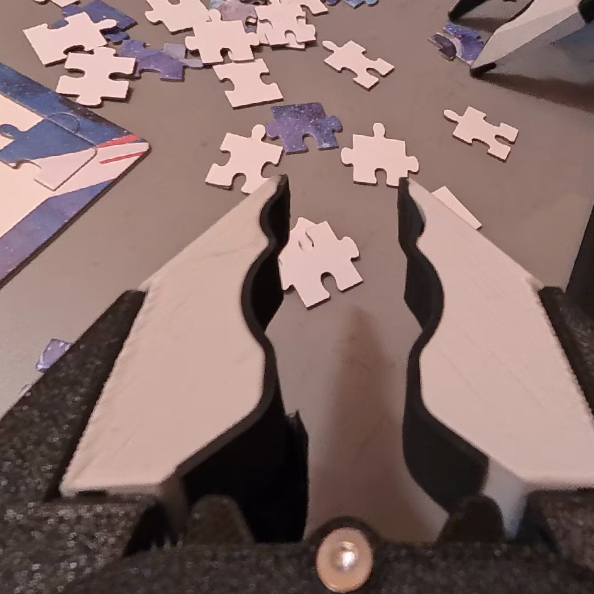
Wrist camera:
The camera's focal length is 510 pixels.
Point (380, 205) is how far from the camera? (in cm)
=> 23 centimeters
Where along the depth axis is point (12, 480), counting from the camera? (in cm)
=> 7 centimeters
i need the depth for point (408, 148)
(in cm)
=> 25 centimeters
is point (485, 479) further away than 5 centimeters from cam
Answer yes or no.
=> Yes
